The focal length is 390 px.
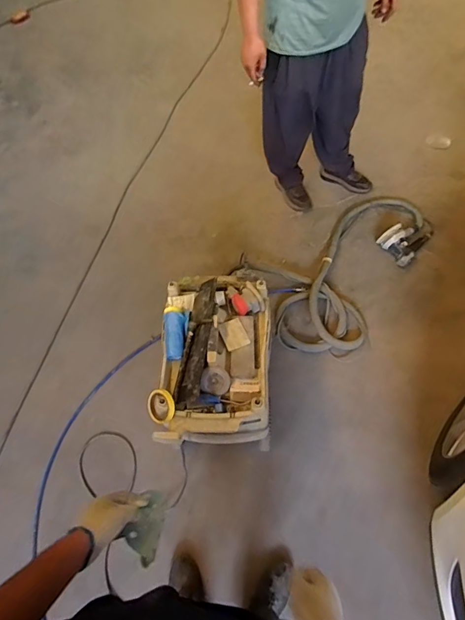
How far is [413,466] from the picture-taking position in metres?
1.357

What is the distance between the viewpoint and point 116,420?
159.6 centimetres

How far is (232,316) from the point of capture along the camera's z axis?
1.223m

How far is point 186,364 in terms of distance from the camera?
3.763 feet

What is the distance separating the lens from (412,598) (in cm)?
126.7

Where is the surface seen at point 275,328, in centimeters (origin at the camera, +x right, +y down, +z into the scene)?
(18.6, 8.0, 167.7)

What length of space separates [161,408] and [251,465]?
0.512 meters

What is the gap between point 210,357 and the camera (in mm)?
1112

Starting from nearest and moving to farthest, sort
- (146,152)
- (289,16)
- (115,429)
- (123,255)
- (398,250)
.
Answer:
(289,16) < (115,429) < (398,250) < (123,255) < (146,152)

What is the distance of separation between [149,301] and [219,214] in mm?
645

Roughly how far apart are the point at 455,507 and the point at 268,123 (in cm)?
154.5

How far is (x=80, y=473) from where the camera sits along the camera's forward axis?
152.4 centimetres

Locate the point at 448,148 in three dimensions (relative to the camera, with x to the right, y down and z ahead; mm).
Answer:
(1251, -937, 2253)

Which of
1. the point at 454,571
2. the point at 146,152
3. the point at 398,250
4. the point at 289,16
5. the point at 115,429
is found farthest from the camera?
the point at 146,152

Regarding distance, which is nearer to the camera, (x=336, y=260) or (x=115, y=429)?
(x=115, y=429)

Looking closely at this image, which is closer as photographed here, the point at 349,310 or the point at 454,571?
the point at 454,571

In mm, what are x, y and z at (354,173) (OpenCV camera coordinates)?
(632, -709, 2017)

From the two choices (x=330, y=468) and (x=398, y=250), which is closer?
(x=330, y=468)

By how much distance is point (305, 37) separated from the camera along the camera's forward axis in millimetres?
1371

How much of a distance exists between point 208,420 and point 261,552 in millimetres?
609

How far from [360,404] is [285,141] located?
1.176 m

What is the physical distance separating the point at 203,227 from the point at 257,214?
0.347 m

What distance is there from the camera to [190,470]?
4.785 feet
